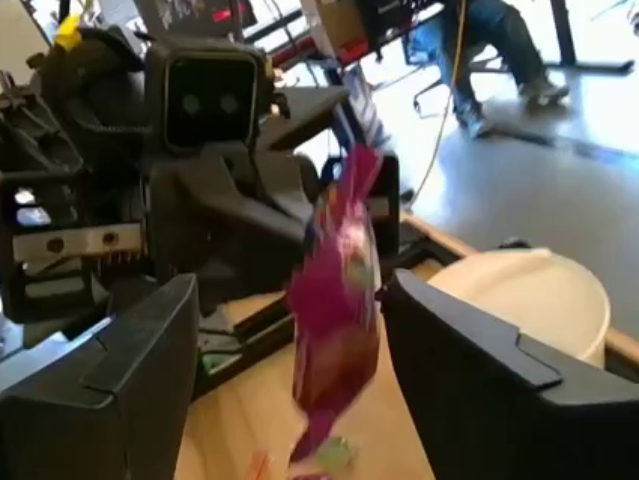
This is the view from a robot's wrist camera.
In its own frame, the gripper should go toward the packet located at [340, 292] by 0.9 centimeters right and 0.4 centimeters up.
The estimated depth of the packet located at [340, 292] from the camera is 10.2 centimeters.
